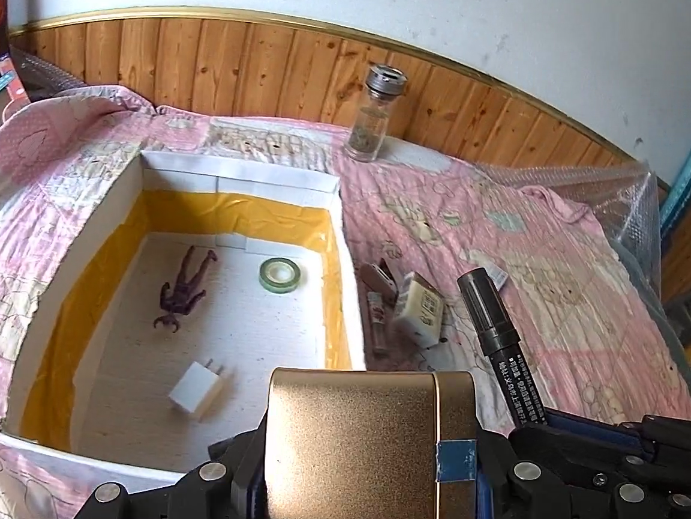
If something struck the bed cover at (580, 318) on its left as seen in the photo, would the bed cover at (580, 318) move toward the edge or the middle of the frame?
the edge
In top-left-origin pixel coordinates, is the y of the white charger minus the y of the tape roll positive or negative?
positive
